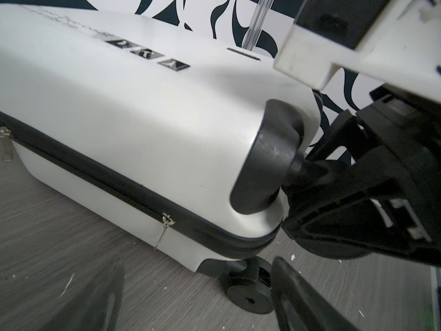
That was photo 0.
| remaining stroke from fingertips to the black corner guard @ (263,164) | 48 mm |
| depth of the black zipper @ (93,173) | 189 mm |
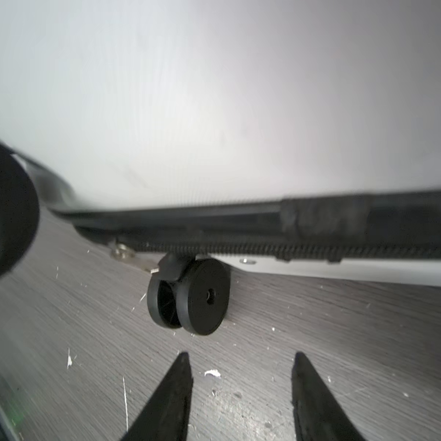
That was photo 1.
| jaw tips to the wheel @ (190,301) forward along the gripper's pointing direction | 72 mm |
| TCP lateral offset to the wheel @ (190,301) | left: 37 mm |
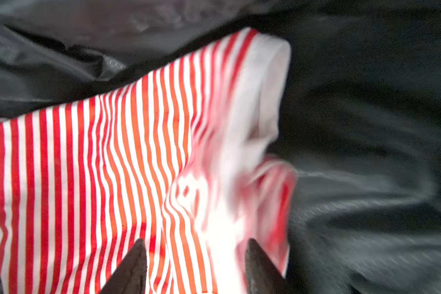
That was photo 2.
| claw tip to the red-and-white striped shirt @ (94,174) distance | 130 mm |
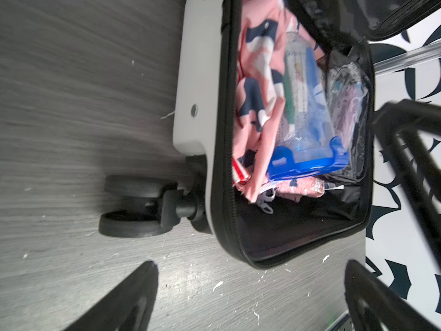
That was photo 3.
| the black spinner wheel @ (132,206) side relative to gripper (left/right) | left |
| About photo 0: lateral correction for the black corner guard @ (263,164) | right: 47 mm |
